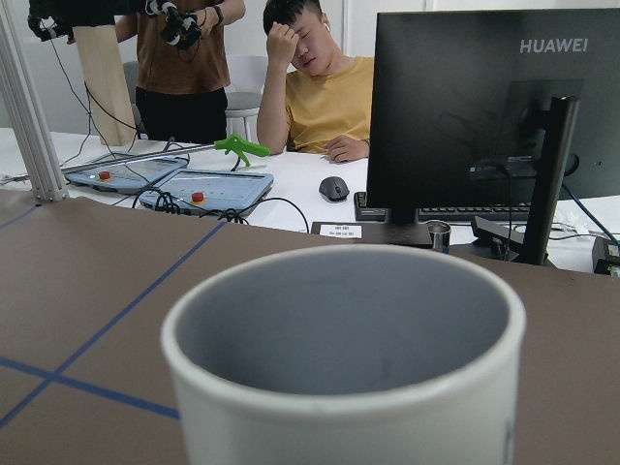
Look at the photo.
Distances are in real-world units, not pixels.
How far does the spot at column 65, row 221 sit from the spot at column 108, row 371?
Approximately 45.4 cm.
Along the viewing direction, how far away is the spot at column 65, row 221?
The camera is 85.6 cm from the spot at column 65, row 221.
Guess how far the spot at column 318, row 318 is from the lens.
Maybe 15.1 cm.
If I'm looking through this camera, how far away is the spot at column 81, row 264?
About 71.8 cm from the camera.
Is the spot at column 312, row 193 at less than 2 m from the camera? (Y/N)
Y
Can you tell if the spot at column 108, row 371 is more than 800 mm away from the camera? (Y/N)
N
